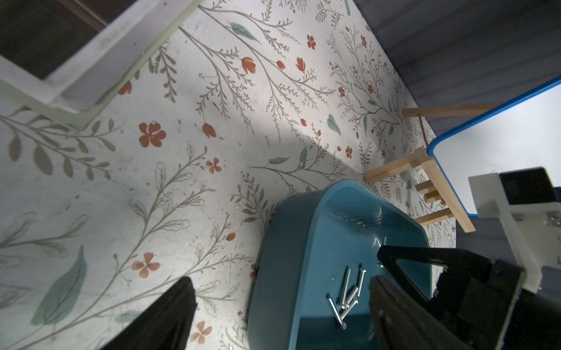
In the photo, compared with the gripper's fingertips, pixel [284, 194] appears higher.
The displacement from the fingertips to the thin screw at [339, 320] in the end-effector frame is 0.067 m right, 0.146 m down and 0.065 m forward.
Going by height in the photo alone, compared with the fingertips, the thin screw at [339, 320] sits lower.
